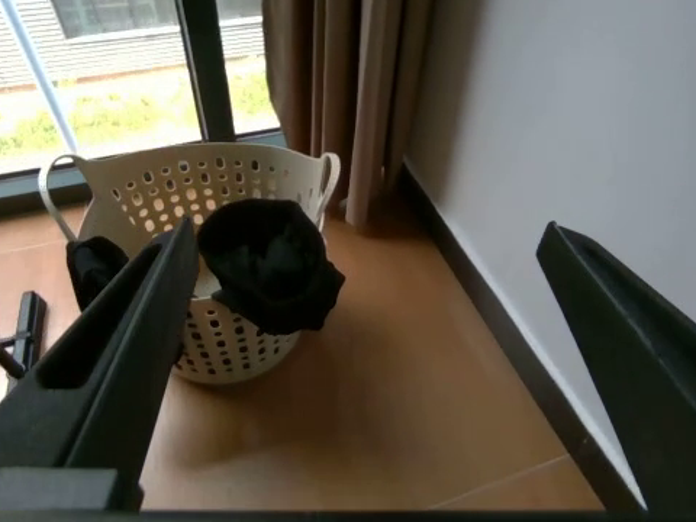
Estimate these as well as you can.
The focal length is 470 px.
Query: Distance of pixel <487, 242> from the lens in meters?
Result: Looks like 1.017 m.
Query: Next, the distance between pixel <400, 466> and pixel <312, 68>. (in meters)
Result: Approximately 0.832 m.
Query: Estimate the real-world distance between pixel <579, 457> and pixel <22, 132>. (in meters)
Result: Just about 1.436 m.
